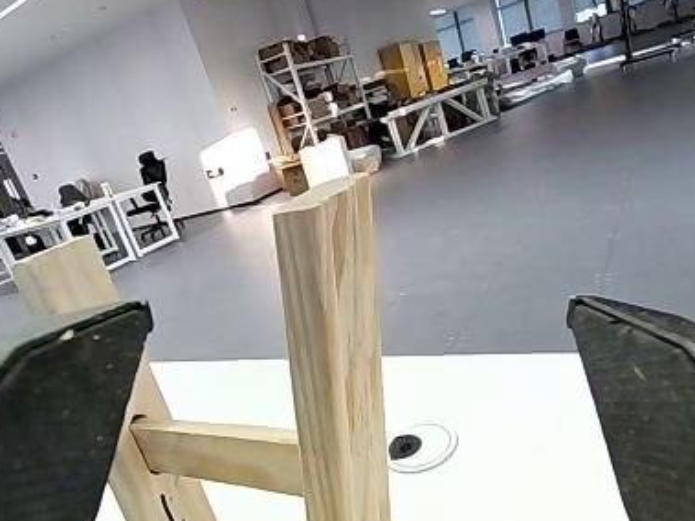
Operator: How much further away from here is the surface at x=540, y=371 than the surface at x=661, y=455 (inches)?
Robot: 15.1 inches.
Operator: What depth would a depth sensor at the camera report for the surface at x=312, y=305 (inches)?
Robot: 6.6 inches.
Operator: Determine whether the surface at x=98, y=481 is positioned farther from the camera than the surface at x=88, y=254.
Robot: No.
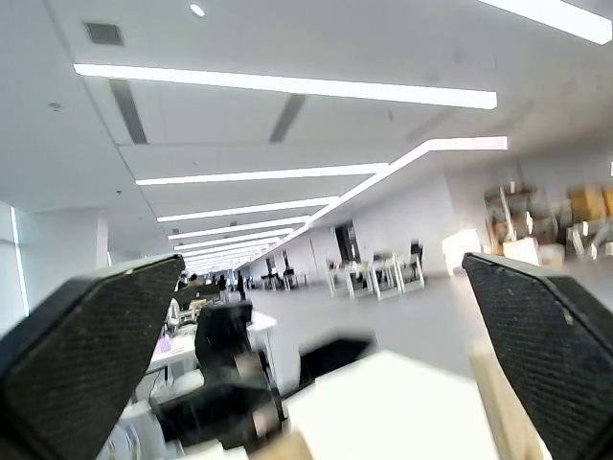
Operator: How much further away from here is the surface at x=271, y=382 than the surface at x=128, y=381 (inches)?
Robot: 6.3 inches.
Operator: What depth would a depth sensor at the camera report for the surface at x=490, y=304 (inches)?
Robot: 3.2 inches.
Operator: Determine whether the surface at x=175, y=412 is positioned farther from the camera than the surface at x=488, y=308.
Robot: Yes.
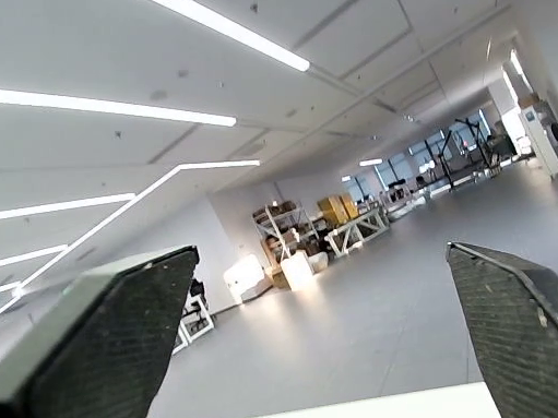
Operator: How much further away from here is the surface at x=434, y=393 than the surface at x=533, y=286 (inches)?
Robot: 15.7 inches.
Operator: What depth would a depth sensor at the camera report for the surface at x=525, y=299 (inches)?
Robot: 2.3 inches.
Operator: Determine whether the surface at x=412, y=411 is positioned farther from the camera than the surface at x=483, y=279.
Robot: Yes.
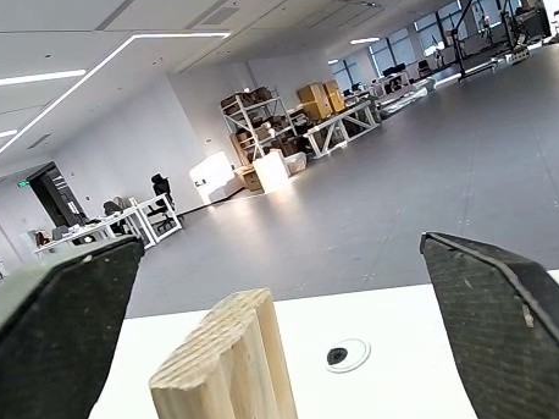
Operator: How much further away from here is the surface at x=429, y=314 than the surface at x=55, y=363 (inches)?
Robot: 14.7 inches.
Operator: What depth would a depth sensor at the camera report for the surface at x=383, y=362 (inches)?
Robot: 15.7 inches.
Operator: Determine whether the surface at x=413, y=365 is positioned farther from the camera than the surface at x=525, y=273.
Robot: Yes.
